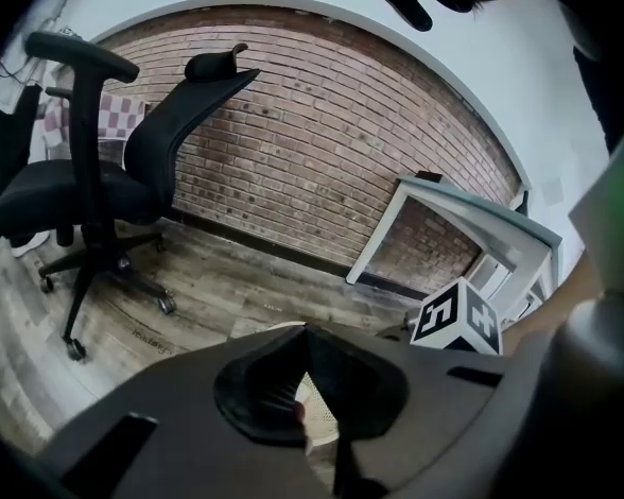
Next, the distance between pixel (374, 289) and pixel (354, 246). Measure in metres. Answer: approx. 0.400 metres
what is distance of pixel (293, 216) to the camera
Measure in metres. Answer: approx. 0.920 metres
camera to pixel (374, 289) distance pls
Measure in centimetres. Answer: approx. 117.3 centimetres
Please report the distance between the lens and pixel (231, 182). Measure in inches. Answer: approx. 31.7 inches
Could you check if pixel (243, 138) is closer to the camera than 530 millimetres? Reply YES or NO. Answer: NO
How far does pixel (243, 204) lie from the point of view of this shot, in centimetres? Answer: approx. 87.3 centimetres
